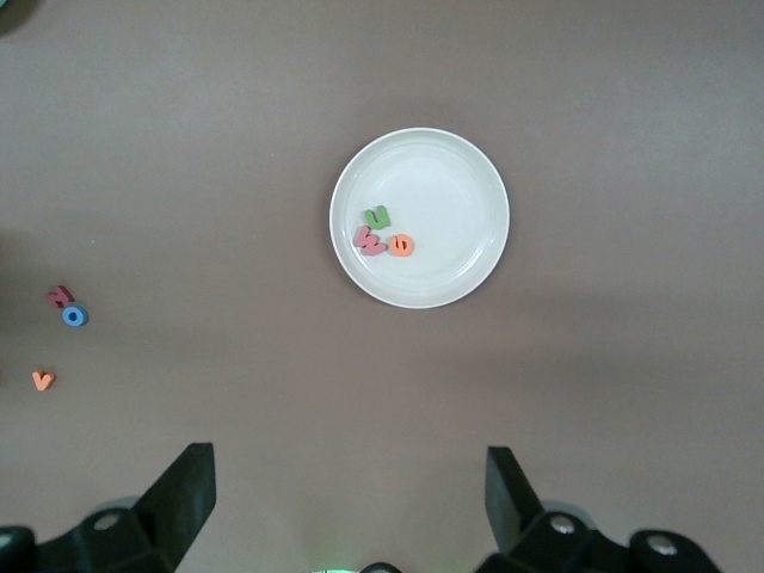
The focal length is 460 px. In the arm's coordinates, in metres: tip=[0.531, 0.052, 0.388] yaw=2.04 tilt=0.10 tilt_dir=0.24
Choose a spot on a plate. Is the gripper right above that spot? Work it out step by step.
Plate: pixel (442, 191)
Where the gripper would land: (379, 270)
Gap right in the image ≈ 0.072 m
Gap up in the image ≈ 0.089 m
Image right, in the arm's axes = (cos(yaw), sin(yaw)) = (cos(2.04), sin(2.04)) = (-0.452, 0.892)
Image up, in the arm's axes = (-sin(yaw), cos(yaw)) = (-0.892, -0.452)
Move = gap right × image right + gap up × image up = 0.072 × (-0.452, 0.892) + 0.089 × (-0.892, -0.452) = (-0.112, 0.024) m
Target = tip + move = (0.531, 0.052) + (-0.112, 0.024) = (0.419, 0.076) m
Distance to move = √((-0.112)² + 0.024²) = 0.115 m
Lined up (within 0.02 m)? 0.115 ≥ 0.02, so no
